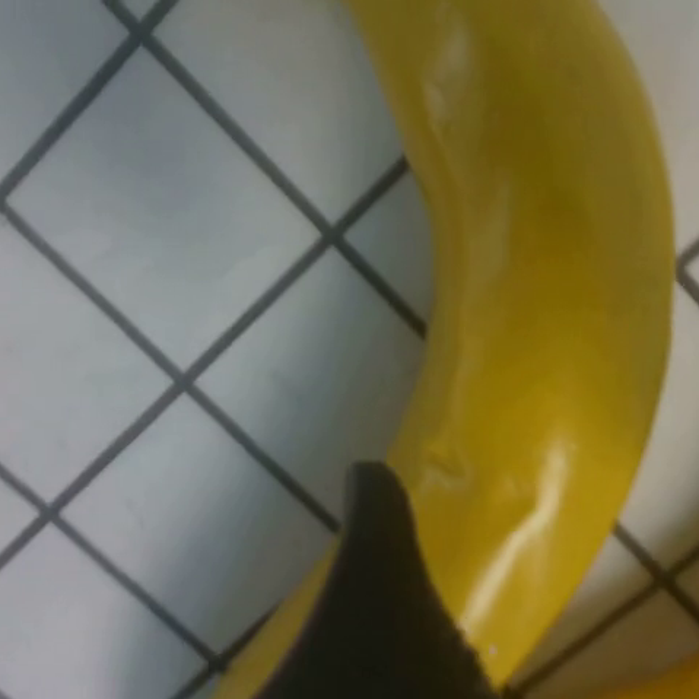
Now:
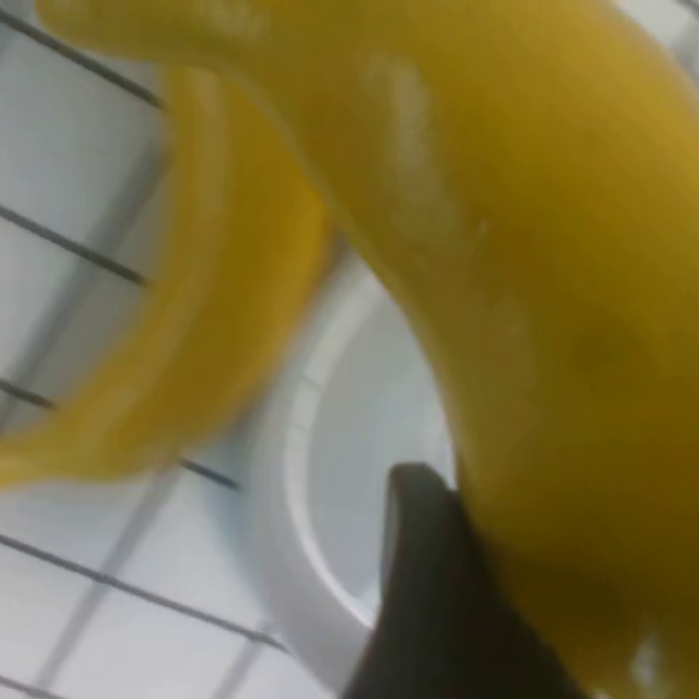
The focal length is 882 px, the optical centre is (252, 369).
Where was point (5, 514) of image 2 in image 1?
out of view
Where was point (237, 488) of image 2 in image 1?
out of view
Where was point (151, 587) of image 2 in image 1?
out of view
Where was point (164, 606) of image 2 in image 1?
out of view
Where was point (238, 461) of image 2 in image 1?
out of view
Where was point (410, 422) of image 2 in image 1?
out of view
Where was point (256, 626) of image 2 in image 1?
out of view
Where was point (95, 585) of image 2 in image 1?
out of view
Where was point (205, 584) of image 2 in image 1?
out of view
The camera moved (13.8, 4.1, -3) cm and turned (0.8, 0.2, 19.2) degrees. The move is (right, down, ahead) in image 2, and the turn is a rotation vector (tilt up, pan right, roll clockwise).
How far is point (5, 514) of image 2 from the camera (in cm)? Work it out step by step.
Match in image 1: out of view, so can't triangulate
Depth ≈ 23.1 cm
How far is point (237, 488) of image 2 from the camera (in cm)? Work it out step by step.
Match in image 1: out of view, so can't triangulate
Depth ≈ 23.3 cm
